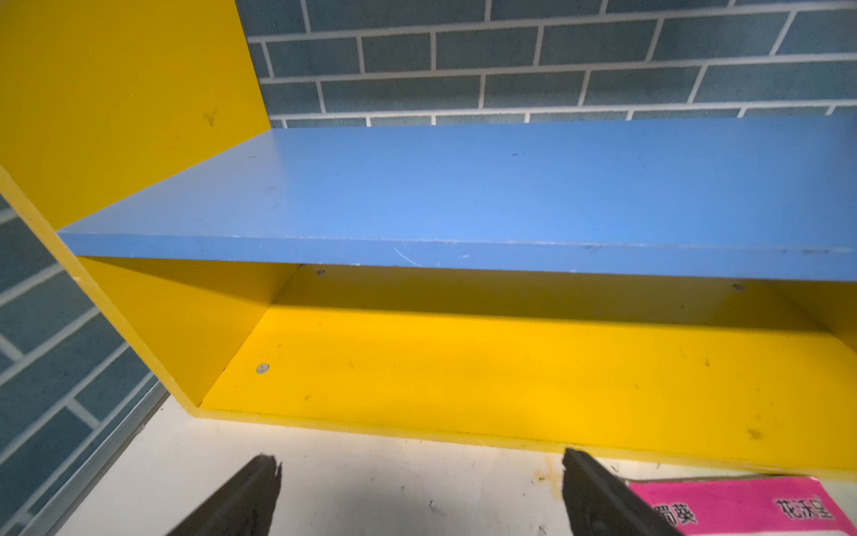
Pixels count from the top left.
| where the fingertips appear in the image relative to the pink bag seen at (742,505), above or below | above |
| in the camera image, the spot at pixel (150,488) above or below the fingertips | below |
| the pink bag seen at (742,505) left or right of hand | right |
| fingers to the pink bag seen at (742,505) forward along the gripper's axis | 1.3 in |
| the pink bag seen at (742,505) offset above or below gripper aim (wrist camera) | 3.3 in down |
